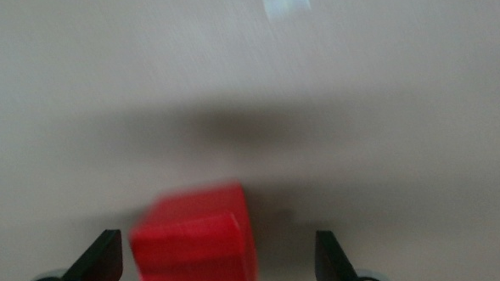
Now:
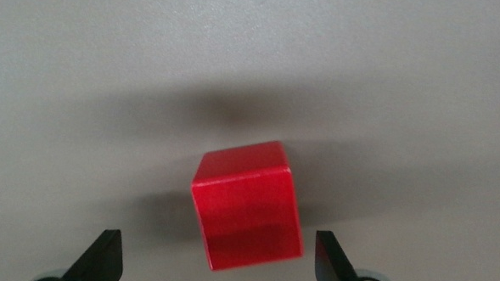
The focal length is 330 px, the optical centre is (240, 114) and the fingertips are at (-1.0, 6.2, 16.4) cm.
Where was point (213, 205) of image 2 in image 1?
[153, 254]
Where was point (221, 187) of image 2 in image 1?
[163, 234]
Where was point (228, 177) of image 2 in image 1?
[171, 224]
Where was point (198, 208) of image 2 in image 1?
[137, 257]
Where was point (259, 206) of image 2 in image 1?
[203, 256]
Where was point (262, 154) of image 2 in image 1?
[215, 198]
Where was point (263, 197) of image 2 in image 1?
[208, 246]
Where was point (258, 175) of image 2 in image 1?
[203, 223]
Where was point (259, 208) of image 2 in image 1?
[204, 258]
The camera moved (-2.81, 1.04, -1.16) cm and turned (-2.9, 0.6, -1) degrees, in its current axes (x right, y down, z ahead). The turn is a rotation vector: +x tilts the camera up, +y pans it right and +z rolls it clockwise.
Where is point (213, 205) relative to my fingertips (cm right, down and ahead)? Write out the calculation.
In image 1: (153, 254)
Lens distortion: small
With the camera's turn undone = (153, 254) rotated by (2.9, -0.6, 1) degrees = (149, 234)
Shift in x = 149 − 213 = -64 px
Pixels from centre = 149 − 240 = -91 px
Depth = (focal length × move right − pixels from centre × move ahead) ÷ shift = (330 × (-2.81) − (-91) × (-1.16)) ÷ (-64) = (-927.3 − 105.56) ÷ (-64) = -1032.86 ÷ (-64) = 16.1 cm
Right of the camera = (x − centre x) × depth ÷ focal length = (213 − 240) × 16.1 ÷ 330 = -1.3 cm
Down from the camera = (y − centre y) × depth ÷ focal length = (205 − 114) × 16.1 ÷ 330 = 4.4 cm
Offset = (right, down, depth) − fingertips = (-1.3, 4.4, 16.1) − (-1.0, 6.2, 16.4) = (-0.3, -1.8, -0.3) cm
Would closing now pinch that exact spot? maybe
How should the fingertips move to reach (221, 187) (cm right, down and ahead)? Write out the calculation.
In image 1: (163, 234)
Lens distortion: small
With the camera's turn undone = (163, 234) rotated by (2.9, -0.6, 1) degrees = (159, 214)
Shift in x = 159 − 221 = -62 px
Pixels from centre = 159 − 240 = -81 px
Depth = (focal length × move right − pixels from centre × move ahead) ÷ shift = (330 × (-2.81) − (-81) × (-1.16)) ÷ (-62) = (-927.3 − 93.96) ÷ (-62) = -1021.26 ÷ (-62) = 16.5 cm
Right of the camera = (x − centre x) × depth ÷ focal length = (221 − 240) × 16.5 ÷ 330 = -0.9 cm
Down from the camera = (y − centre y) × depth ÷ focal length = (187 − 114) × 16.5 ÷ 330 = 3.6 cm
Offset = (right, down, depth) − fingertips = (-0.9, 3.6, 16.5) − (-1.0, 6.2, 16.4) = (0.1, -2.6, 0.1) cm
Would closing now pinch that exact spot? no
